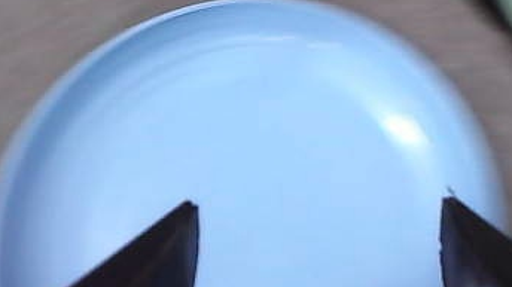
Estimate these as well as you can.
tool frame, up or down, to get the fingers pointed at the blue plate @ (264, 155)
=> down
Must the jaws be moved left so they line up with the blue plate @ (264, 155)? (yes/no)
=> yes
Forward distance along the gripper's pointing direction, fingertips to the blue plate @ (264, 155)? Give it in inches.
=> 6.2
